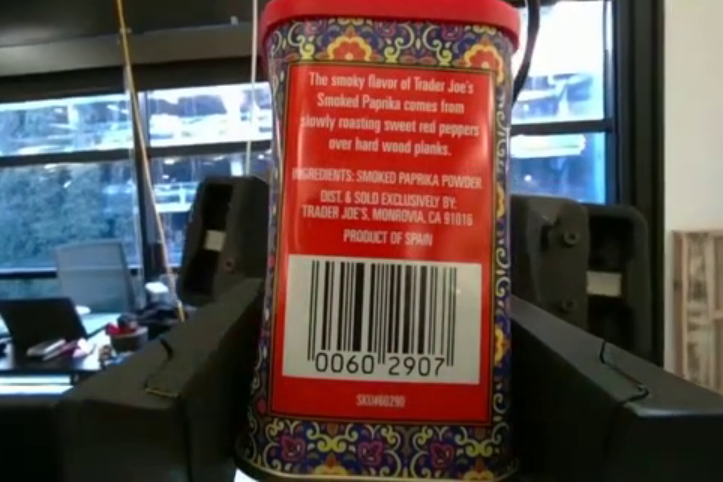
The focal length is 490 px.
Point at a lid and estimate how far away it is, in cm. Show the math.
Position in the image: (308, 2)
Edges: (263, 12), (519, 21)
Apparent span = sqrt((519 - 263)^2 + (21 - 12)^2) = 256 px
Real span: about 4.5 cm
Depth = focal length * real span / apparent span = 490 * 4.5 / 256 = 8.6 cm
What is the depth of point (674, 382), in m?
0.06
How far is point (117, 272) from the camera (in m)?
3.11
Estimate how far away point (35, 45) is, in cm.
304.5
